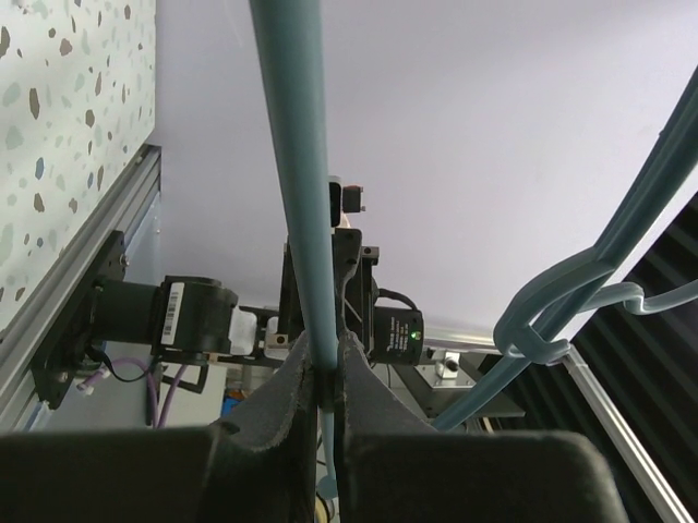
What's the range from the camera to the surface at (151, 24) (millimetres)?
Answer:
About 513 mm.
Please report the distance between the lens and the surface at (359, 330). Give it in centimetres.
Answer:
Estimated at 31.6 cm.
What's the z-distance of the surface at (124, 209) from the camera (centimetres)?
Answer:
The depth is 52.0 cm.
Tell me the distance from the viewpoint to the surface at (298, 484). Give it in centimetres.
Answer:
I'd say 5.8 cm.
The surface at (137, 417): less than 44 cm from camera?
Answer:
nope
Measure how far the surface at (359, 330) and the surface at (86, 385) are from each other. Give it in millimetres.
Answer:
Just about 337 mm.
